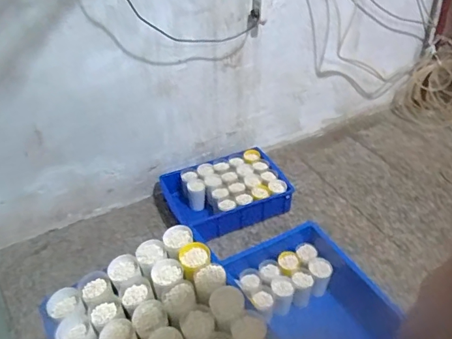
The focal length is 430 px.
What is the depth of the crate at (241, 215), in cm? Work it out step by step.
Opposite edges: (169, 212), (286, 176)
Physical size ≈ 43.8 cm
Size in pixels = √((286 - 169)² + (212 - 176)²) = 122 px
Distance = focal length × physical size / size in pixels = 430 × 43.8 / 122 = 154.4 cm
